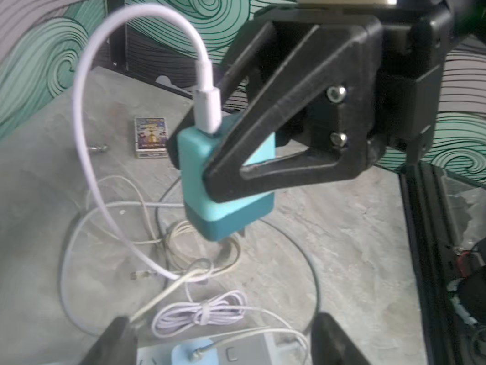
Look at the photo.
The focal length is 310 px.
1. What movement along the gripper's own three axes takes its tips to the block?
0.004 m right, 0.010 m up and 0.041 m forward.
